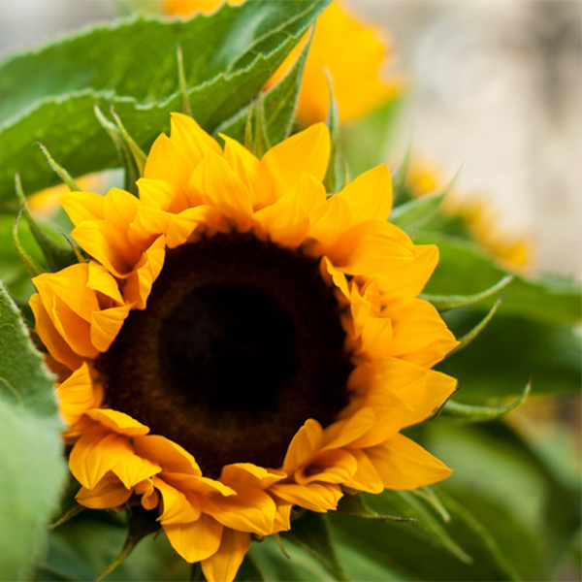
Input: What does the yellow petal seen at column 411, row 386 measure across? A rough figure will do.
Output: A grasp on the yellow petal seen at column 411, row 386 requires a jaw opening of about 2 cm.
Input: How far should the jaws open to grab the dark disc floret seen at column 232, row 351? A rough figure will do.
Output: Width-wise, the dark disc floret seen at column 232, row 351 comes in at 7 cm.
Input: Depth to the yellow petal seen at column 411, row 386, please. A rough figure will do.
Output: The camera is separated from the yellow petal seen at column 411, row 386 by 34 cm.
